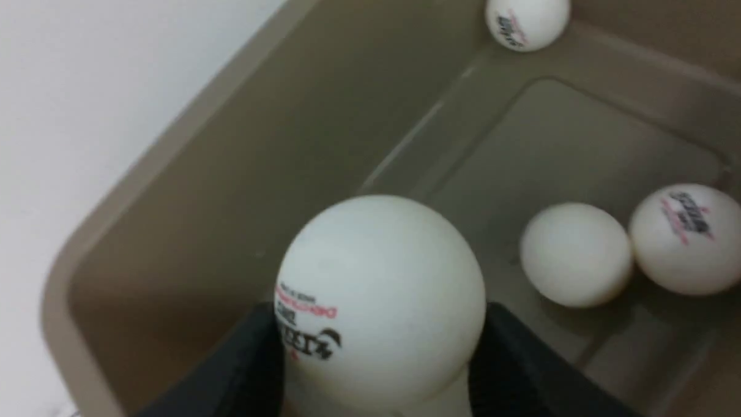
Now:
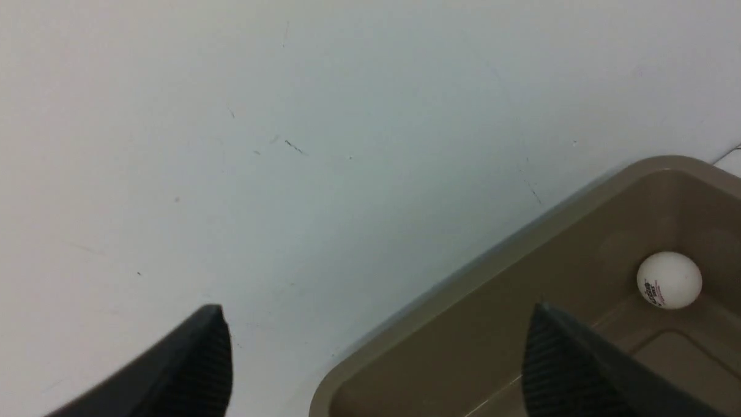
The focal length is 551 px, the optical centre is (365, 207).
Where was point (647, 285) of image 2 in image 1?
[500, 20]
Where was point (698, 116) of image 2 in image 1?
out of view
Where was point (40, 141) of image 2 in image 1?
out of view
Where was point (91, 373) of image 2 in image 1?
out of view
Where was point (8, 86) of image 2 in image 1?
out of view
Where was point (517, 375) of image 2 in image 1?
[360, 183]
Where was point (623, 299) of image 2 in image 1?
[478, 55]
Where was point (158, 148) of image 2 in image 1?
out of view
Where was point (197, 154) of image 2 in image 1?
out of view
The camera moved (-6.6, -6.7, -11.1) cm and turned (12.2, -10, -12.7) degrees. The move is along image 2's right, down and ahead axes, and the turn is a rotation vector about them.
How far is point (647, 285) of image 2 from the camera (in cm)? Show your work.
Same point in image 1: (500, 20)
Lens distortion: small
Without the rotation = (500, 20) rotated by (-12.2, 10, 12.7) degrees = (625, 180)
Disparity in y = 180 - 285 = -105 px
Pixels from centre = 180 - 207 = -27 px
Depth = (focal length * move down - pixels from centre * move ahead) / disparity = (551 * (-6.7) - (-27) * (-11.1)) / (-105) = (-3691.7 - 299.7) / (-105) = -3991.4 / (-105) = 38.0 cm
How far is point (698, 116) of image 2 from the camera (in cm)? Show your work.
Same point in image 1: out of view, so can't triangulate
Depth by eye ~ 42.7 cm
